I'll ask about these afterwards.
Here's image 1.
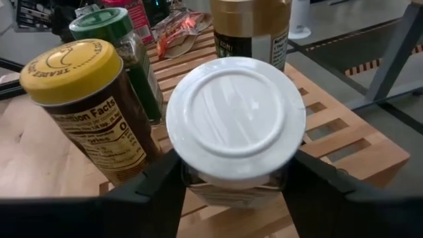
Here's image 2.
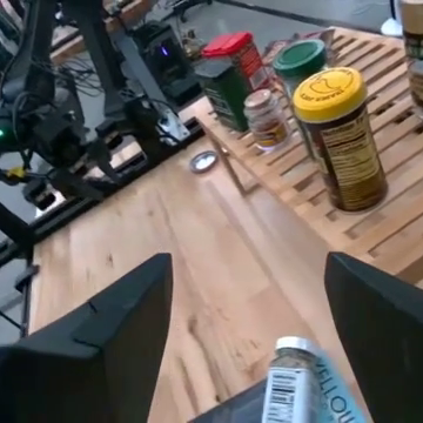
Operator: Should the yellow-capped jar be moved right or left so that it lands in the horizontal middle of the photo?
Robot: left
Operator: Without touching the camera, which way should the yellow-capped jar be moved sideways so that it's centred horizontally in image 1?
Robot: right
